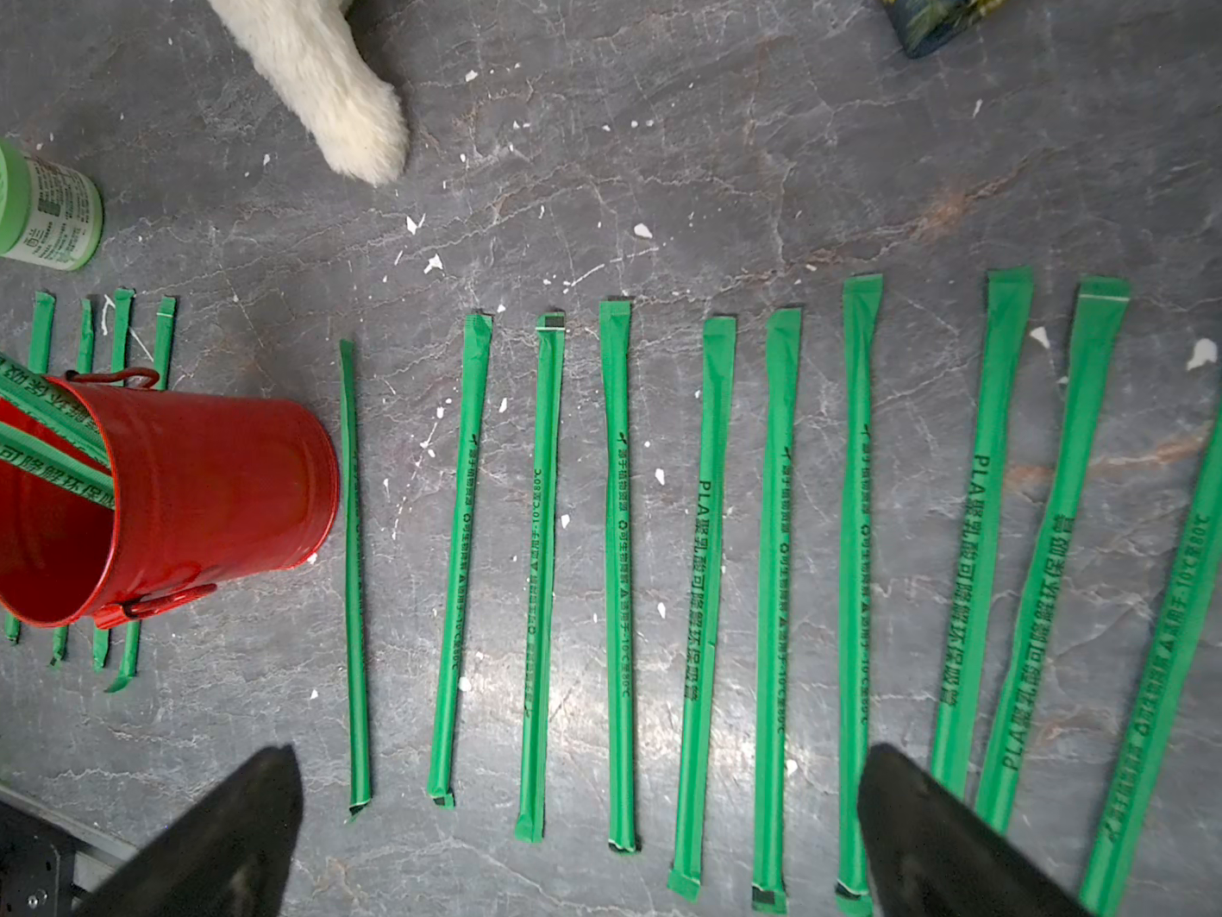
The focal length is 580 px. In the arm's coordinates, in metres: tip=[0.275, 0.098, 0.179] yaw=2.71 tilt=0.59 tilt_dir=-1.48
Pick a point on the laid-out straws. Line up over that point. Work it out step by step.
Laid-out straws: at (775, 553)
Where the gripper would land: (713, 584)
Gap right in the picture ≈ 0.026 m
Gap up in the picture ≈ 0.014 m
Picture right, in the arm's axes = (cos(yaw), sin(yaw)) = (cos(2.71), sin(2.71)) = (-0.908, 0.418)
Picture up, in the arm's axes = (-sin(yaw), cos(yaw)) = (-0.418, -0.908)
Move = gap right * picture right + gap up * picture up = 0.026 * (-0.908, 0.418) + 0.014 * (-0.418, -0.908) = (-0.029, -0.002) m
New position = tip + move = (0.275, 0.098) + (-0.029, -0.002) = (0.246, 0.096) m
Distance to move = sqrt((-0.029)^2 + (-0.002)^2) = 0.029 m
Lined up before moving (within 0.02 m)? 0.029 >= 0.02, so no
